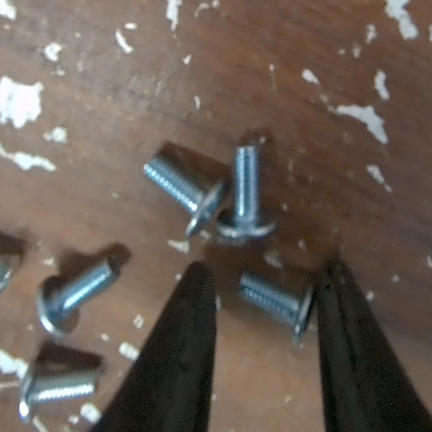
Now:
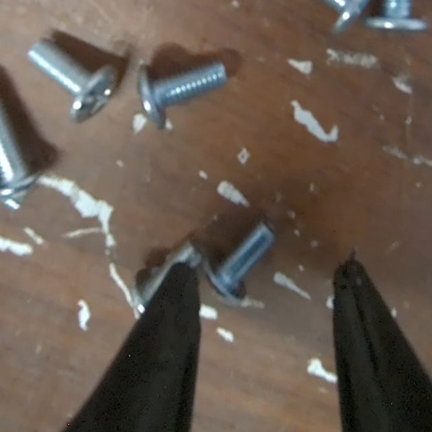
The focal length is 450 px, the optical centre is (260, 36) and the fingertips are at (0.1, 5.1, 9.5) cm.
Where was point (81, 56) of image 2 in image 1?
out of view
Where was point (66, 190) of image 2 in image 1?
out of view
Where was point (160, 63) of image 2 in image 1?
[54, 248]
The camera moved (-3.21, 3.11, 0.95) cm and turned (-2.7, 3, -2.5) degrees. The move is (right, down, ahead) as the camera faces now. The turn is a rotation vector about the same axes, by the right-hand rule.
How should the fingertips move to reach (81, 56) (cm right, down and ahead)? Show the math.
In image 1: out of view, so can't triangulate
Depth by eye ≈ 8.9 cm
Right of the camera = (x − centre x) × depth / focal length = (81 − 260) × 8.9 / 450 = -3.5 cm
Down from the camera = (y − centre y) × depth / focal length = (56 − 36) × 8.9 / 450 = 0.4 cm
Offset = (right, down, depth) − fingertips = (-3.5, 0.4, 8.9) − (0.1, 5.1, 9.5) = (-3.6, -4.7, -0.6) cm
Between the fingers? no
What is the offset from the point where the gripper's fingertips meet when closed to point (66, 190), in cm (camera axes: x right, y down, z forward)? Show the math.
In image 1: out of view, so can't triangulate
Depth by eye ≈ 9.8 cm
Right of the camera ≈ -4.3 cm
Down from the camera ≈ 3.2 cm
Offset = (right, down, depth) − fingertips = (-4.3, 3.2, 9.8) − (0.1, 5.1, 9.5) = (-4.4, -1.9, 0.3) cm
Between the fingers? maybe
